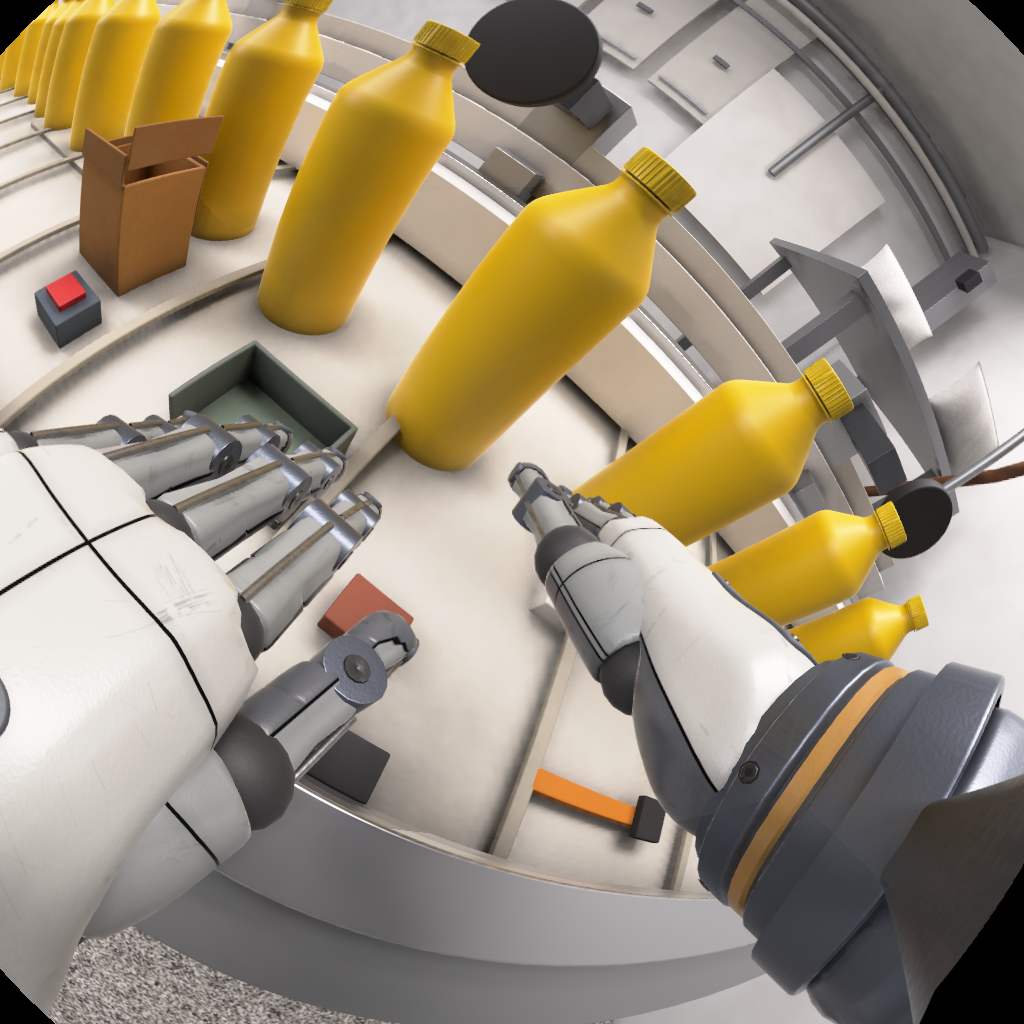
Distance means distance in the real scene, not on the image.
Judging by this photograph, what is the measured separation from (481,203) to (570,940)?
695 millimetres

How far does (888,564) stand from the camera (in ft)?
2.417

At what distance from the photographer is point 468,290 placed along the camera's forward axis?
0.881 feet

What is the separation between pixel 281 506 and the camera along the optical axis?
9.6cm

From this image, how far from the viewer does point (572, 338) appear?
0.262 m

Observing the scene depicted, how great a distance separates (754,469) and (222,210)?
1.953 ft

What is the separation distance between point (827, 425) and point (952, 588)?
1264 mm

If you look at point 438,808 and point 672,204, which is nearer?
point 672,204

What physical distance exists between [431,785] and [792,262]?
205.1 centimetres

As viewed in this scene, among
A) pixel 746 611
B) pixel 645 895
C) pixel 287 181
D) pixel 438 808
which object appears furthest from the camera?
pixel 287 181

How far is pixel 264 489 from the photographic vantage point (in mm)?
87

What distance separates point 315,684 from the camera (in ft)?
0.230

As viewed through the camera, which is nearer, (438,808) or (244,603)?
(244,603)

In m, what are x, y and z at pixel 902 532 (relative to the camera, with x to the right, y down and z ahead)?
(0.412, 0.022, 0.298)

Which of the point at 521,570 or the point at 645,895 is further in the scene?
the point at 521,570

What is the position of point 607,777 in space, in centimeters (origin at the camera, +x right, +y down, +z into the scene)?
(9.1, 25.3, 33.1)

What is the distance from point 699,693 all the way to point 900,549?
64.8 centimetres

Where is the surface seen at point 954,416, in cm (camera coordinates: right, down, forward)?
(151.5, -32.7, 80.0)

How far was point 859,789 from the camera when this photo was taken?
3.2 cm

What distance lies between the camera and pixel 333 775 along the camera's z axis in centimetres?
17.4

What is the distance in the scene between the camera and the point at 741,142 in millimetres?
1663

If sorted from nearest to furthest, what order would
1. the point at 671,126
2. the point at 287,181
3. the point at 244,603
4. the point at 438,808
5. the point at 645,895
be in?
the point at 244,603, the point at 645,895, the point at 438,808, the point at 287,181, the point at 671,126

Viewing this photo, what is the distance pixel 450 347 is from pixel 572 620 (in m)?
0.245
